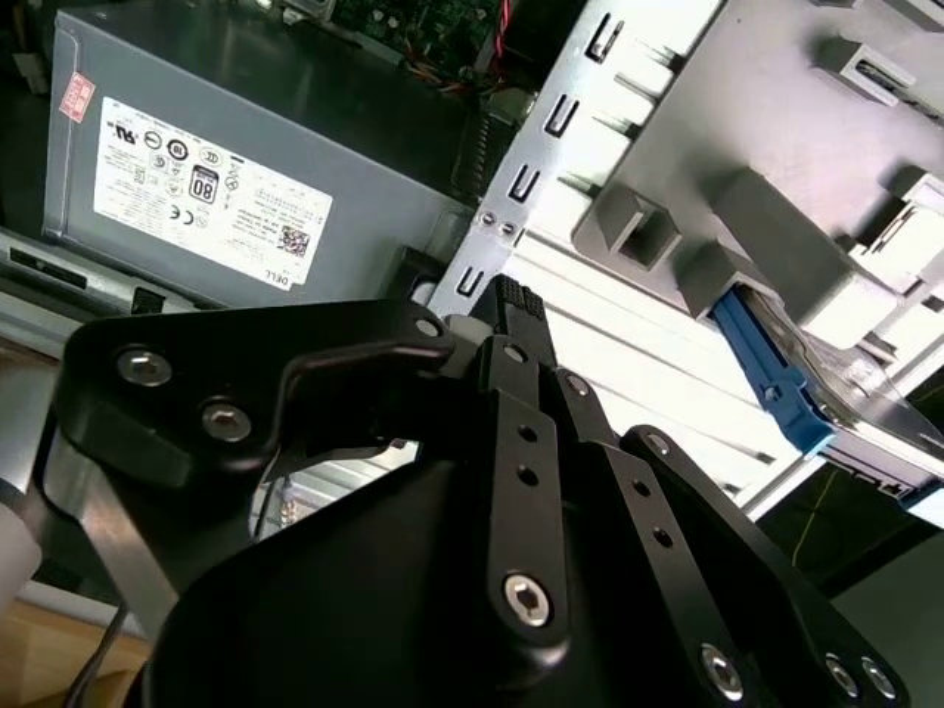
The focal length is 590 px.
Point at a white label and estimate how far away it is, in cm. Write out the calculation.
Pixel: (171, 185)
Edge pixels: (98, 153), (316, 244)
Size in the image = sqrt((316 - 98)^2 + (244 - 153)^2) = 236 px
True size: about 7.7 cm
Depth = focal length * true size / size in the image = 590 * 7.7 / 236 = 19.2 cm
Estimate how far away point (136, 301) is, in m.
0.21
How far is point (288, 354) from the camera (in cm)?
8.9
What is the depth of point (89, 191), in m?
0.20
